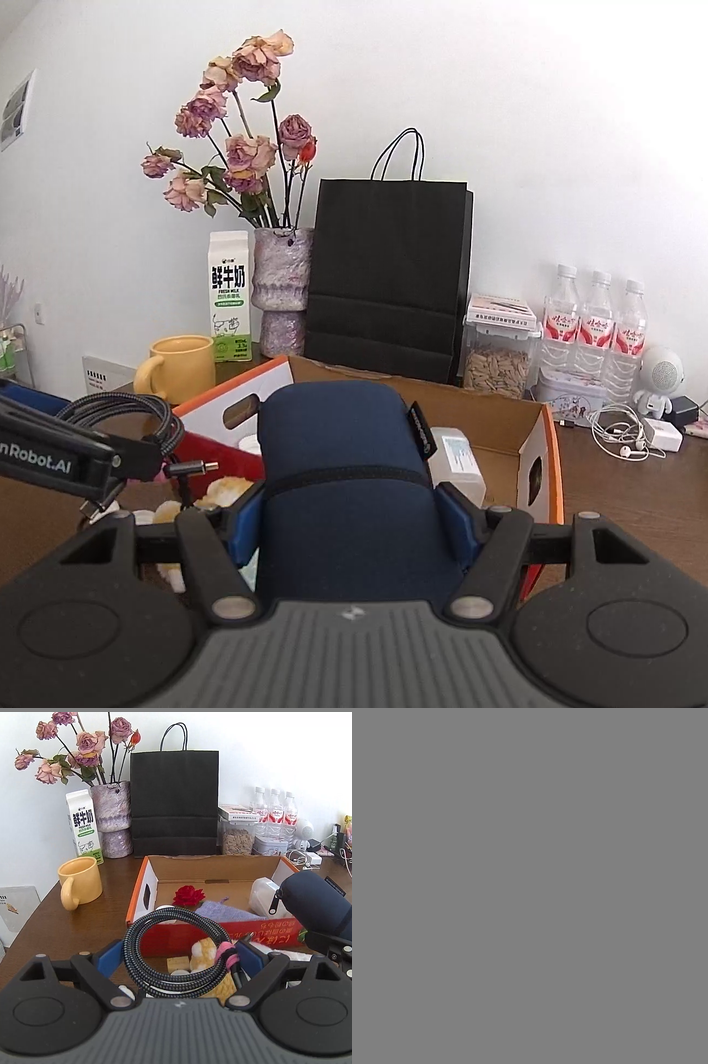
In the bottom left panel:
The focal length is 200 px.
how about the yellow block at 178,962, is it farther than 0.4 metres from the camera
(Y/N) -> N
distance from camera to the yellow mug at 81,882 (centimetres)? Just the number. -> 38.7
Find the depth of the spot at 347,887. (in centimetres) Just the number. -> 44.9
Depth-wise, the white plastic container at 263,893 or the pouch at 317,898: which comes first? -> pouch
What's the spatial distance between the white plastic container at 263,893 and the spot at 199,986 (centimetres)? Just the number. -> 26.5
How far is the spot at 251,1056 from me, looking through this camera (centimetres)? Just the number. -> 3.4
